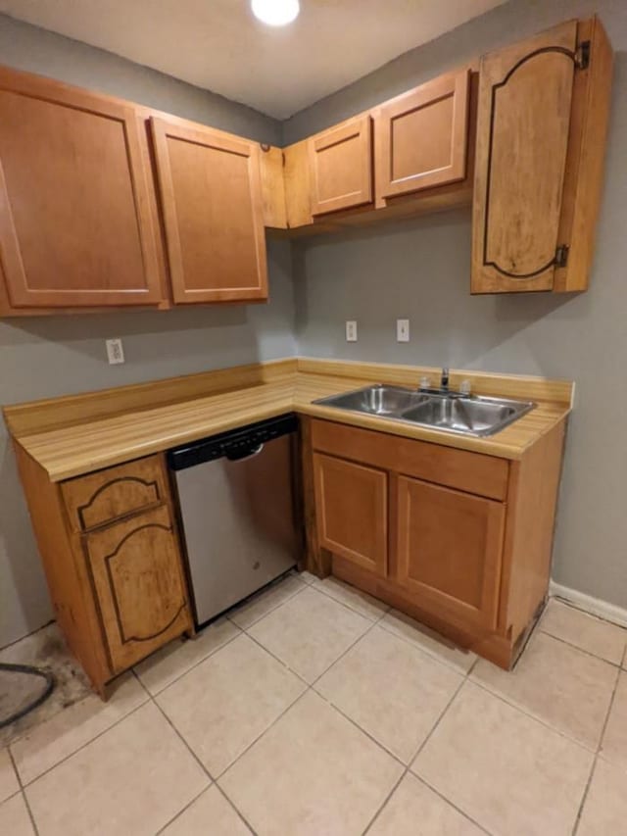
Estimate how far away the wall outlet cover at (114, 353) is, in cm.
187.3
